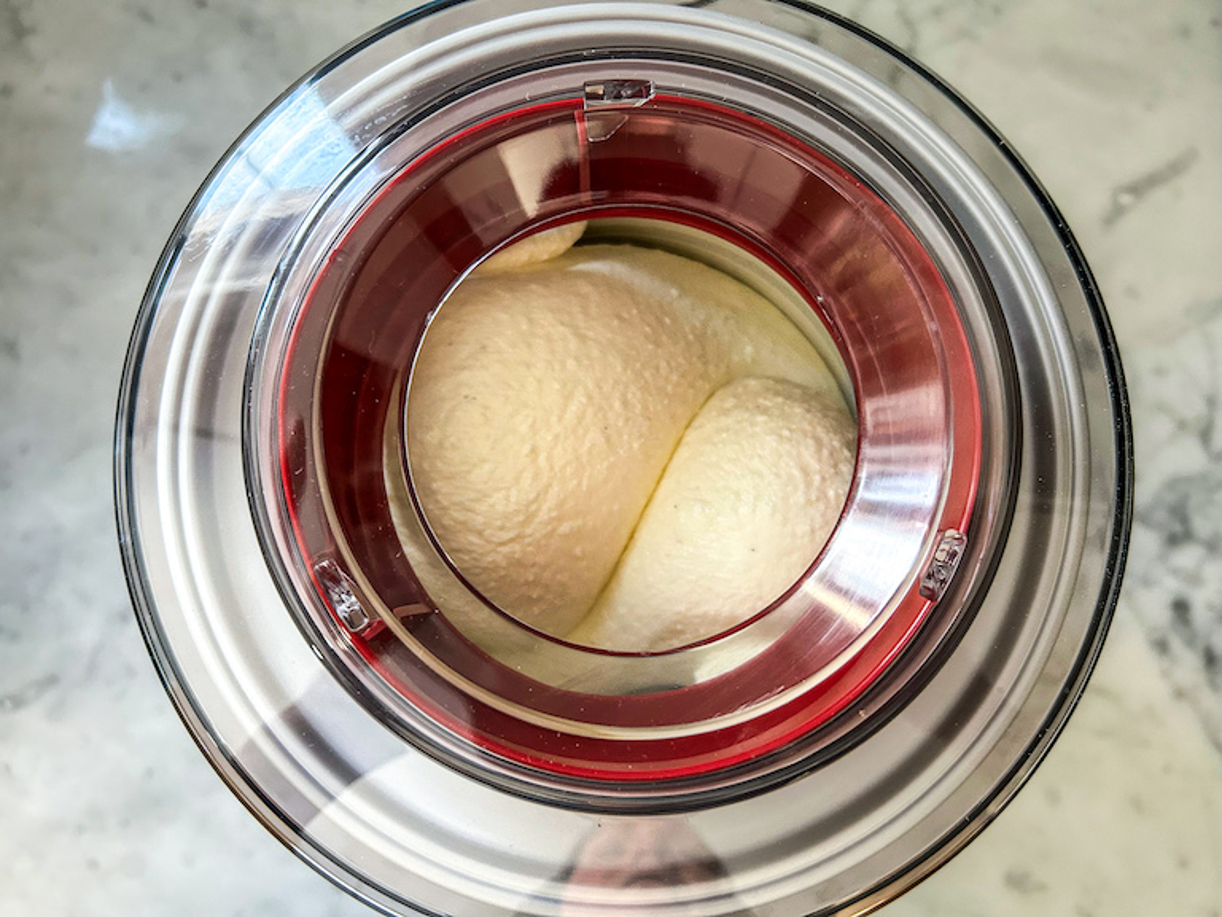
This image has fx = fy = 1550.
Operator: Grasp planning: width of the circular opening @ (637, 201) in inches? Round it. Format: JSON
Robot: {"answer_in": 5}
